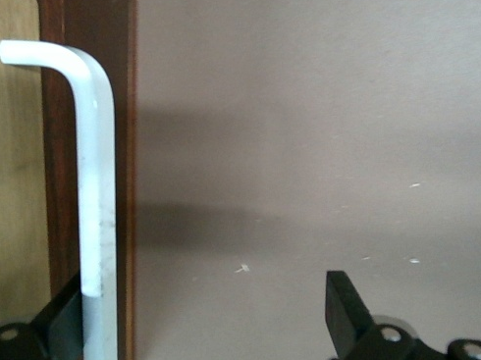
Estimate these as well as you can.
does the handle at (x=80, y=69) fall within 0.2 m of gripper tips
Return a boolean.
True
